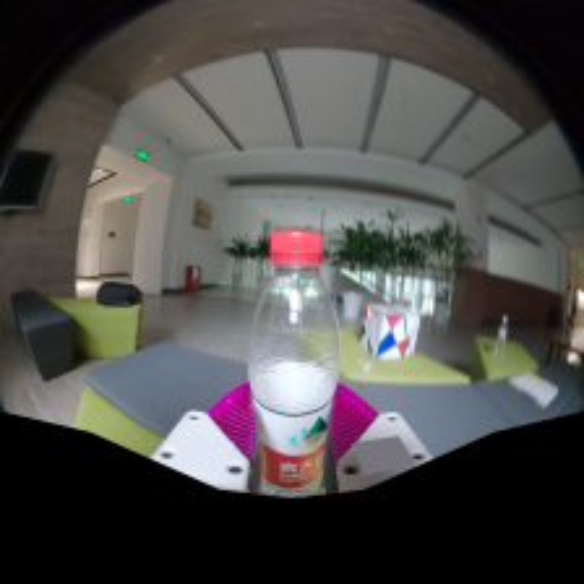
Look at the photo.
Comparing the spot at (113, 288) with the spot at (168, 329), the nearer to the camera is the spot at (113, 288).
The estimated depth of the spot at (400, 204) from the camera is 5.61 meters.
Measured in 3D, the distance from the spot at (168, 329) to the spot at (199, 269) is 3.22 meters.
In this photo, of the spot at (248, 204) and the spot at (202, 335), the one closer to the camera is the spot at (202, 335).
